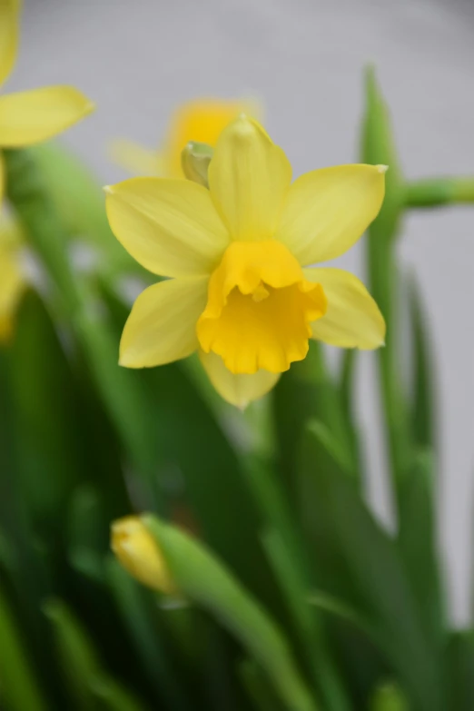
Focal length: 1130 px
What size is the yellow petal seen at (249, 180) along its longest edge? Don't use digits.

One inch

